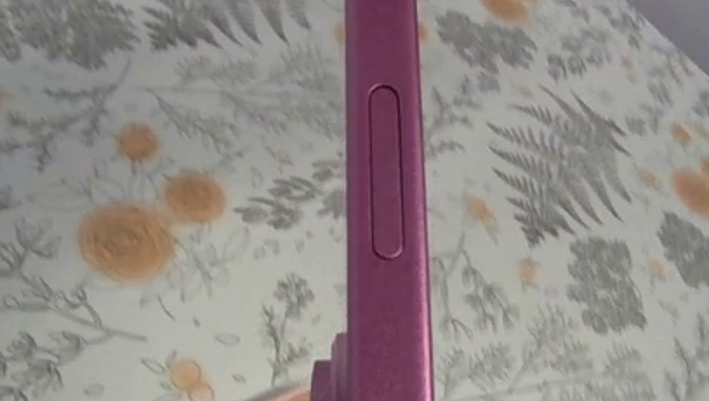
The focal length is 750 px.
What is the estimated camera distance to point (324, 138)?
0.41 m

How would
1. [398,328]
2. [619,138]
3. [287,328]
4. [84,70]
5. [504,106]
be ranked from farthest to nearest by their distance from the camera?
[619,138]
[504,106]
[84,70]
[287,328]
[398,328]

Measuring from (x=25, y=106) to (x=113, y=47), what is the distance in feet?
0.20

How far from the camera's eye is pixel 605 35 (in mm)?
597

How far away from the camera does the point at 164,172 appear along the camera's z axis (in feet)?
1.16

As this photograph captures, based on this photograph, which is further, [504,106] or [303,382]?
[504,106]

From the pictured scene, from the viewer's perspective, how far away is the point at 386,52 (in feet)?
0.26

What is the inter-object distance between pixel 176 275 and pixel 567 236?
0.23m

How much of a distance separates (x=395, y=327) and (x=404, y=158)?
0.02 m

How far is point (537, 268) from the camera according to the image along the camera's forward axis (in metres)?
0.41

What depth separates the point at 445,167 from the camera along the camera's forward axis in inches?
16.99

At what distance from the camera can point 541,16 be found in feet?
1.88

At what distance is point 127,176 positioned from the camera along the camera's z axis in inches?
13.52

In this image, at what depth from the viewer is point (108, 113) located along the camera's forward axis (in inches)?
14.19

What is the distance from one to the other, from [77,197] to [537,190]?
262mm

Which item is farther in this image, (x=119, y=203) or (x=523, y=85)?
(x=523, y=85)

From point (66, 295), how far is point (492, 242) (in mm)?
221

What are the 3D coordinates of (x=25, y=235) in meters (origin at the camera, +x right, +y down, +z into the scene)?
(-0.135, 0.014, 0.307)

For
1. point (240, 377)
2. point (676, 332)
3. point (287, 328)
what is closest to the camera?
point (240, 377)

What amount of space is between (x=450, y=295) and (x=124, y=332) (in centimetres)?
16.0

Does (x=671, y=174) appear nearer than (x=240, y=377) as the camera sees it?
No

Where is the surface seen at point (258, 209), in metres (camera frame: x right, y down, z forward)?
(-0.046, 0.004, 0.362)

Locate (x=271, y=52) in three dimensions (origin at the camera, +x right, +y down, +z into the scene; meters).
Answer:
(-0.047, -0.085, 0.431)
